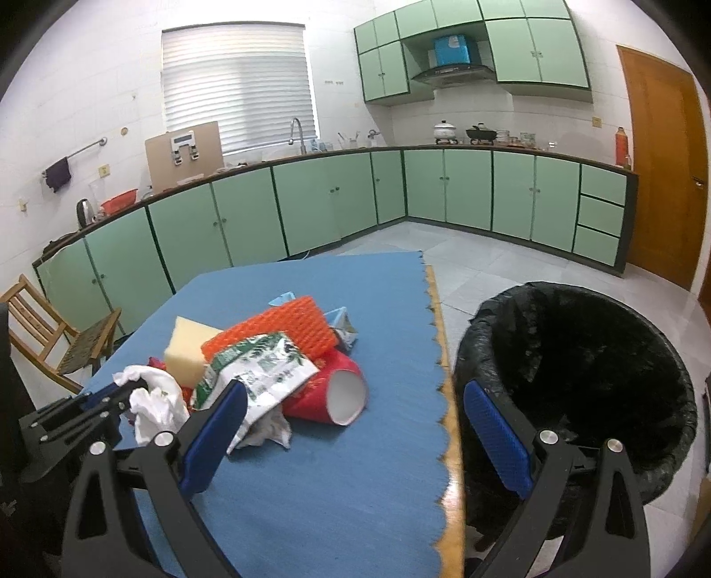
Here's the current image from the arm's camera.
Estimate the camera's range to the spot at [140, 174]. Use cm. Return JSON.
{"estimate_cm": 139}
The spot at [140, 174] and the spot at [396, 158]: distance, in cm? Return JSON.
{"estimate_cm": 227}
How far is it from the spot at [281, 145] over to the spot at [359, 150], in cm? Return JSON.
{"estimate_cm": 66}
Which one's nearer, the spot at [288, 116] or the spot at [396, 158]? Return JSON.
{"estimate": "spot at [288, 116]"}
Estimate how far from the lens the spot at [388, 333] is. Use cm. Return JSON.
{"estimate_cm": 34}
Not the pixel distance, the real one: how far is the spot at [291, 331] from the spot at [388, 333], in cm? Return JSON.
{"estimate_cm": 13}
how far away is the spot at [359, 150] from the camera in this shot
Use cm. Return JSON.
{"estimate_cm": 207}
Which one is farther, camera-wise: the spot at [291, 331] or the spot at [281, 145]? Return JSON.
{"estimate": "spot at [281, 145]"}
